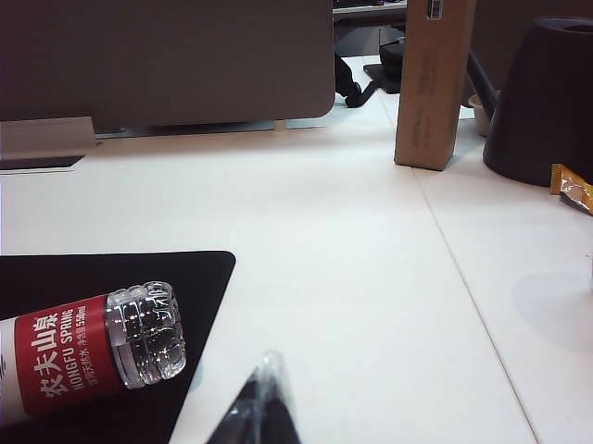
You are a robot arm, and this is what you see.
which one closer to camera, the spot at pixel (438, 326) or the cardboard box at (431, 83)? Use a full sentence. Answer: Of the spot at pixel (438, 326) and the cardboard box at (431, 83), the camera is closer to the spot at pixel (438, 326).
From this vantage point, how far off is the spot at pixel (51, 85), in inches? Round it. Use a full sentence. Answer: The spot at pixel (51, 85) is at a depth of 29 in.
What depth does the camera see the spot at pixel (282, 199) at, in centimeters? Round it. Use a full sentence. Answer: Seen from the camera, the spot at pixel (282, 199) lies at a depth of 51 cm.
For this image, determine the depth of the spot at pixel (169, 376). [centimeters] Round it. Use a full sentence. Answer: The camera is separated from the spot at pixel (169, 376) by 27 cm.
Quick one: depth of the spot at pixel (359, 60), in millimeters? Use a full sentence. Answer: The spot at pixel (359, 60) is at a depth of 1249 mm.
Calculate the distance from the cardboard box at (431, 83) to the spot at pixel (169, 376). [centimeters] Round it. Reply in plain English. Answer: Straight-line distance, the cardboard box at (431, 83) to the spot at pixel (169, 376): 43 cm.
